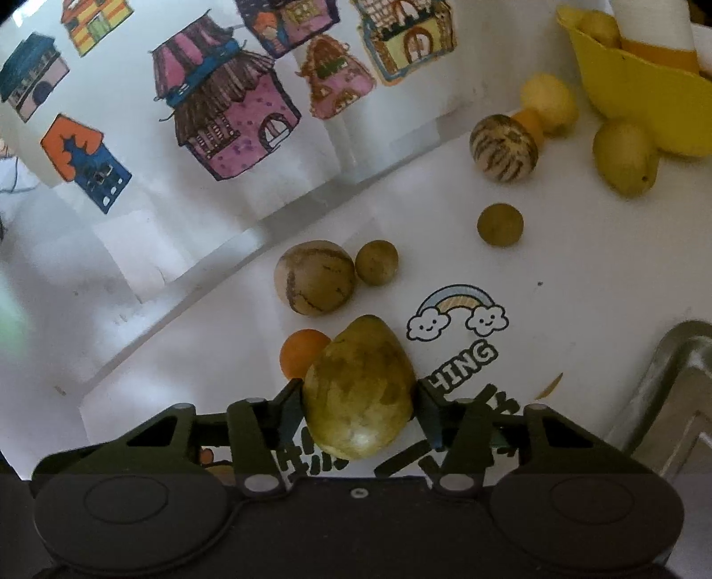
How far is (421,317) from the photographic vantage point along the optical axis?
19.2cm

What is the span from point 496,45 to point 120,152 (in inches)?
12.04

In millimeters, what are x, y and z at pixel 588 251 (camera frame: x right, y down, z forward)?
(144, -35, 172)

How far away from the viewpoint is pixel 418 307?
196 mm

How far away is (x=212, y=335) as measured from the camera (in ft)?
0.784

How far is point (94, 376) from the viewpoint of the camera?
10.39 inches

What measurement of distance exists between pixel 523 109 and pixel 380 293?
0.662ft

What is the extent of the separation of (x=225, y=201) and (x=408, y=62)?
6.53 inches

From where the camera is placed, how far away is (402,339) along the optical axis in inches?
7.44

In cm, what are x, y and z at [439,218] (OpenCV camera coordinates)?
(5.6, -6.3, 22.5)

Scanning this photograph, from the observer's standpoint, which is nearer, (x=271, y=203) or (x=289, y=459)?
(x=289, y=459)

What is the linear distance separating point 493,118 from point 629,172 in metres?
0.105

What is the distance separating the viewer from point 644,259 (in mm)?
152

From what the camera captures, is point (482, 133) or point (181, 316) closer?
point (482, 133)

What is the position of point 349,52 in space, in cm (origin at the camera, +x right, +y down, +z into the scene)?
(-0.7, -16.7, 17.1)

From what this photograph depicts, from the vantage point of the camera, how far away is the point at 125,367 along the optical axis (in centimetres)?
25.5

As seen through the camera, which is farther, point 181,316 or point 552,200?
point 181,316

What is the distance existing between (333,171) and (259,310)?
4.54 inches

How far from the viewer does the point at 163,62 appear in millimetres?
129

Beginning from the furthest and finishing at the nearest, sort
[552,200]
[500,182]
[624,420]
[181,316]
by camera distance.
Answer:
[181,316]
[500,182]
[552,200]
[624,420]

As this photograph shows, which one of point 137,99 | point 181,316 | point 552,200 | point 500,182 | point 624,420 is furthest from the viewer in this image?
point 181,316

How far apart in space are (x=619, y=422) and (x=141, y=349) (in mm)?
358

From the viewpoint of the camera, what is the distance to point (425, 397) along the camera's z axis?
11.4 centimetres
